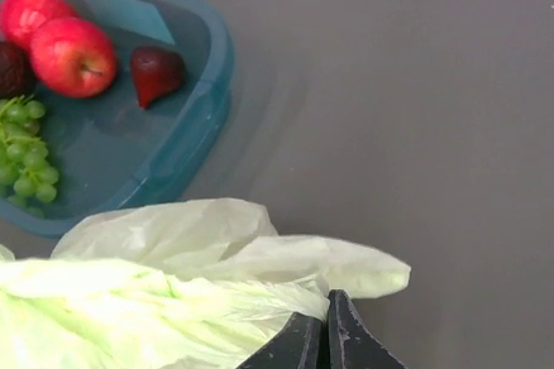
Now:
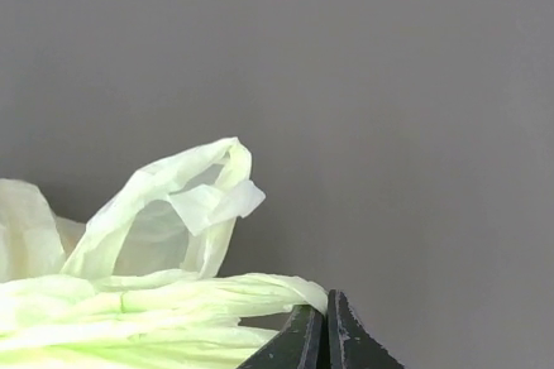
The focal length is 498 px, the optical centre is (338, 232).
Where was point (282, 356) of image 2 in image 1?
on the gripper
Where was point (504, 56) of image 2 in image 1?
out of view
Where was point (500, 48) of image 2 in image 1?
out of view
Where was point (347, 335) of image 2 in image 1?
on the gripper
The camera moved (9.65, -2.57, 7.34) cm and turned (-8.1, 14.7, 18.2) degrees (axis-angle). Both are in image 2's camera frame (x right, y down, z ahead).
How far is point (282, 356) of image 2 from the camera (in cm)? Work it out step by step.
Same point in image 1: it moves with the camera, so can't triangulate
Depth by eye ≈ 9.6 cm
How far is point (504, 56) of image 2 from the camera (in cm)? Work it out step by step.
Same point in image 1: out of view, so can't triangulate
Depth by eye ≈ 33.6 cm
